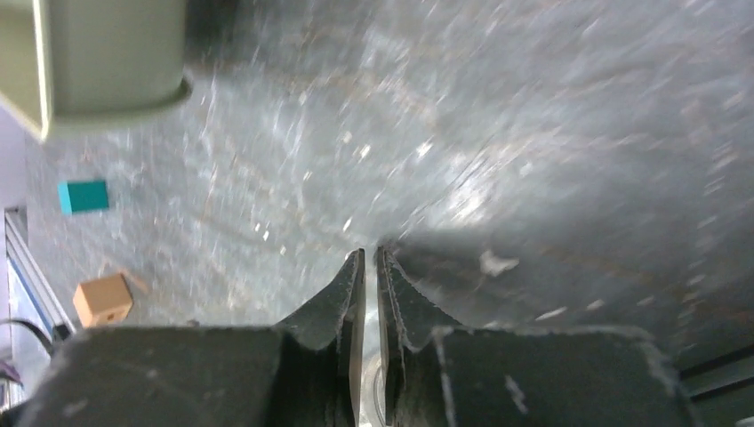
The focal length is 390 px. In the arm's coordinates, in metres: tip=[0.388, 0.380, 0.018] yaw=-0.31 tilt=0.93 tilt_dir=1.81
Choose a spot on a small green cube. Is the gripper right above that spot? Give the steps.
Small green cube: pixel (82, 196)
Where the gripper would land: (381, 254)
Gap right in the picture ≈ -0.277 m
Gap up in the picture ≈ 0.012 m
Picture right, in the arm's axes = (cos(yaw), sin(yaw)) = (cos(-0.31), sin(-0.31)) = (0.952, -0.305)
Picture up, in the arm's axes = (-sin(yaw), cos(yaw)) = (0.305, 0.952)
Move = gap right × picture right + gap up × picture up = -0.277 × (0.952, -0.305) + 0.012 × (0.305, 0.952) = (-0.260, 0.096) m
Goal = tip + move = (0.388, 0.380) + (-0.260, 0.096) = (0.128, 0.476) m
Distance to move = √((-0.260)² + 0.096²) = 0.277 m
Lined up (within 0.02 m)? 0.277 ≥ 0.02, so no
